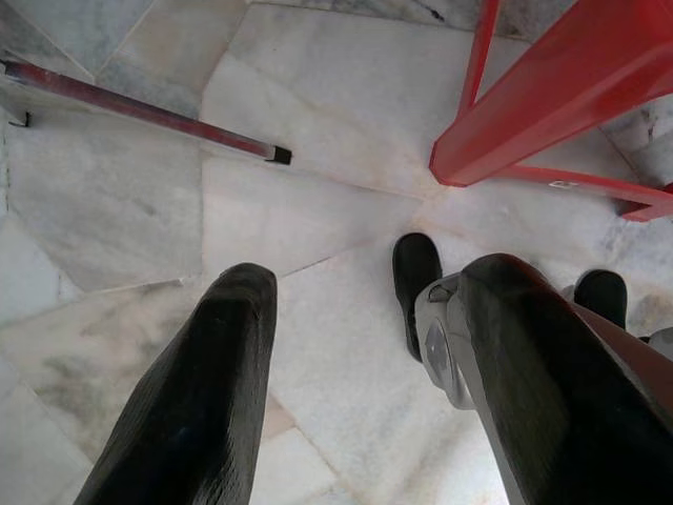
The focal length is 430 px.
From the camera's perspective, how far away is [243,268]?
0.091m

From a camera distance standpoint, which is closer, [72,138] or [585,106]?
[585,106]

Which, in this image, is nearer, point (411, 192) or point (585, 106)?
point (585, 106)

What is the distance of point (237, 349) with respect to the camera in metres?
0.066

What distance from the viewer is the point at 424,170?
639mm

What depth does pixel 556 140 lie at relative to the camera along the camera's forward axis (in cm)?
37.6

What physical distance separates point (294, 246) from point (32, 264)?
424 mm

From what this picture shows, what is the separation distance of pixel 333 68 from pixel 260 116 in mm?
131

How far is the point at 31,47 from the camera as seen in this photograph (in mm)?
659

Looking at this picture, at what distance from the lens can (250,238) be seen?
2.158 feet

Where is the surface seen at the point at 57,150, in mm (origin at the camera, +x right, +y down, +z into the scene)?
(-441, -159, 665)

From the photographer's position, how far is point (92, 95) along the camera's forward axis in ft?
1.352

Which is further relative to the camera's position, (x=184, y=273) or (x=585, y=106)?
(x=184, y=273)

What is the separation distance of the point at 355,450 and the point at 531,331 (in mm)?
669

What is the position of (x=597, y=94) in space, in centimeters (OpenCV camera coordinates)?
(17.2, -10.5, 28.1)

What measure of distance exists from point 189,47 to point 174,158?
16.8cm

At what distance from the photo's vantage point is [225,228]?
0.658 m

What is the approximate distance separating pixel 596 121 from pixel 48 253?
752mm

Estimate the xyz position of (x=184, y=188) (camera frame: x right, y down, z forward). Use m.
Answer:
(-0.238, -0.098, 0.657)

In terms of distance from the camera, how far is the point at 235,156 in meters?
0.649

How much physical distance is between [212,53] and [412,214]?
0.388m
